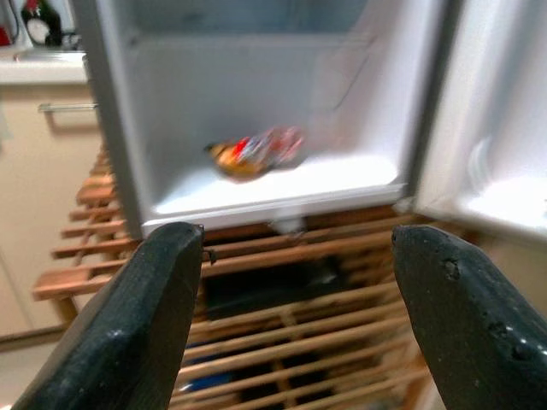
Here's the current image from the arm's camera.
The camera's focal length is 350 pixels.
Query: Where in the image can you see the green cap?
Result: I don't see any green cap in this image.
